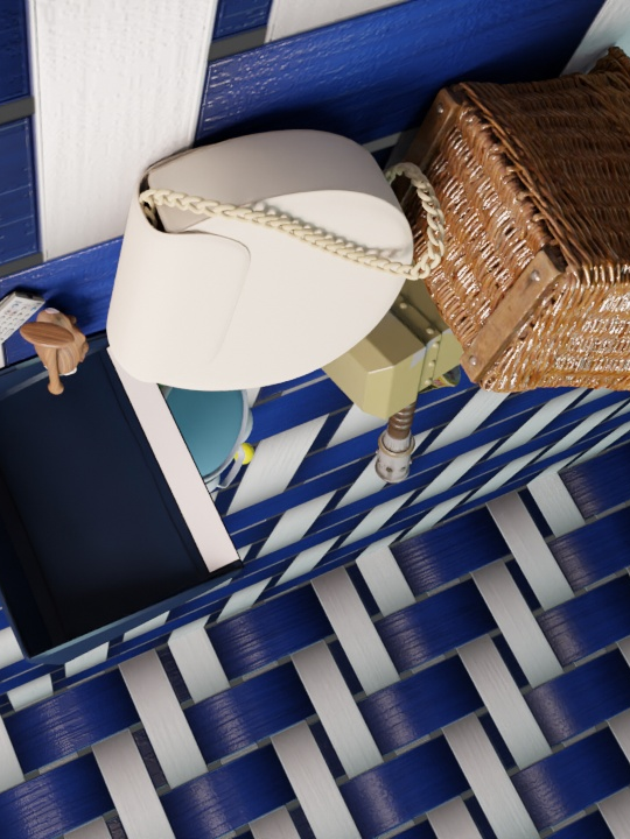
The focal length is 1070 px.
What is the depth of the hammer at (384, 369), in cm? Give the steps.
Opposite edges: (420, 281), (385, 482)
Real size across the line of sight ≈ 21.2 cm
Size in the image = √((420 - 385)² + (482 - 281)²) = 204 px
Distance = focal length · real size / size in the image = 1070 · 21.2 / 204 = 111.2 cm
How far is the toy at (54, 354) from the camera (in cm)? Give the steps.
Opposite edges: (28, 322), (63, 392)
Real size across the line of sight ≈ 6.0 cm
Size in the image = √((63 - 28)² + (392 - 322)²) = 78 px
Distance = focal length · real size / size in the image = 1070 · 6.0 / 78 = 82.3 cm
